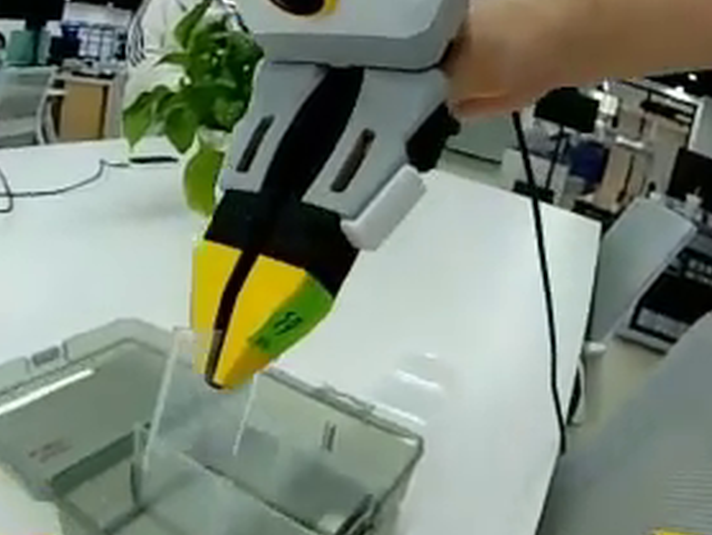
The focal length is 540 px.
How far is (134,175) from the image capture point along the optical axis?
0.954 m

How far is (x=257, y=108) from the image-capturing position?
0.212 m

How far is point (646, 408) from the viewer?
0.322 metres

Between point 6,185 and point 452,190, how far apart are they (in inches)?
46.60

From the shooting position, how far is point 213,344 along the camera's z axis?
17.9 centimetres

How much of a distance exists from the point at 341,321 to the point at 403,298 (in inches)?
4.79

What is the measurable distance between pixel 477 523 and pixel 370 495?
0.103 meters

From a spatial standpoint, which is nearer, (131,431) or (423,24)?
(423,24)

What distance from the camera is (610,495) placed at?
0.283 meters

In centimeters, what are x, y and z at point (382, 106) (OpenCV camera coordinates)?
(1.0, -5.8, 18.7)

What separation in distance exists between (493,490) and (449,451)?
0.149 feet

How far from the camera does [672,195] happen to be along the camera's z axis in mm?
3047

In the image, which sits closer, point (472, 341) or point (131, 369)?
point (131, 369)

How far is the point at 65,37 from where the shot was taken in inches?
165.47

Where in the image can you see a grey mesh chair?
(669,469)

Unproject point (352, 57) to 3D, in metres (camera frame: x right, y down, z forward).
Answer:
(-0.001, -0.078, 0.190)

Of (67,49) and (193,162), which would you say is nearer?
(193,162)

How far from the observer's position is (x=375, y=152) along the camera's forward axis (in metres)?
0.182

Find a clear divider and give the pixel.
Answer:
[201,428]
